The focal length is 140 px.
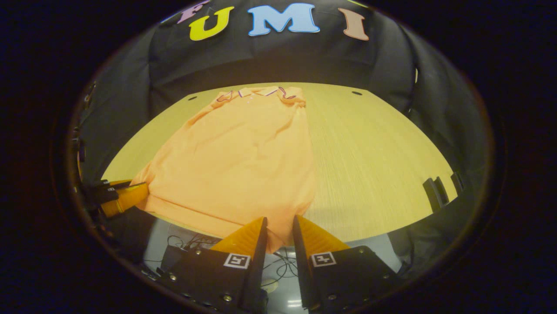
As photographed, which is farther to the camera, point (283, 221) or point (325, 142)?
point (325, 142)

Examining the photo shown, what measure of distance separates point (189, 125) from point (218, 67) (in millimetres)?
517

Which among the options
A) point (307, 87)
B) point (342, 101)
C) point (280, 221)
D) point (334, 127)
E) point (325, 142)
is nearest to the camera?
point (280, 221)

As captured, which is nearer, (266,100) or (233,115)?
(233,115)

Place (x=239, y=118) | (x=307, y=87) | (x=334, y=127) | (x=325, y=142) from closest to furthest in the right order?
(x=325, y=142)
(x=334, y=127)
(x=239, y=118)
(x=307, y=87)

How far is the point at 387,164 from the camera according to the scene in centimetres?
20.5

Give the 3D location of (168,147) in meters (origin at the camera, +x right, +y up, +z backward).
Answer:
(-0.263, 0.036, -0.251)

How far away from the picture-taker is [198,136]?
10.88 inches

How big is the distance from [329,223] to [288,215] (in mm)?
52

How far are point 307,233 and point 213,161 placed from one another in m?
0.193

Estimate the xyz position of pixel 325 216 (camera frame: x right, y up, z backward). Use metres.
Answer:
(0.057, -0.078, -0.152)

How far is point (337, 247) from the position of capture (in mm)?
74

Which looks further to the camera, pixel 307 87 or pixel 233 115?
pixel 307 87

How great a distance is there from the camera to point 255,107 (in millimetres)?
372

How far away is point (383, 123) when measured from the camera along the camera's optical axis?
1.019ft

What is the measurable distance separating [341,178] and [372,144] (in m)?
0.137

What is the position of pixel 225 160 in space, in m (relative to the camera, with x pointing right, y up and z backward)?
(-0.090, 0.001, -0.223)

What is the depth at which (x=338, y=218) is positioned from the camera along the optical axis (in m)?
0.148

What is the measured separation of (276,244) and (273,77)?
0.761 metres

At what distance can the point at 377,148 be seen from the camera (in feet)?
0.770

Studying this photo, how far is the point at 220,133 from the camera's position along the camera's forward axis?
0.918 feet

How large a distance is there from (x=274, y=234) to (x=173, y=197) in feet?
0.550

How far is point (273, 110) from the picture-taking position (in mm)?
351
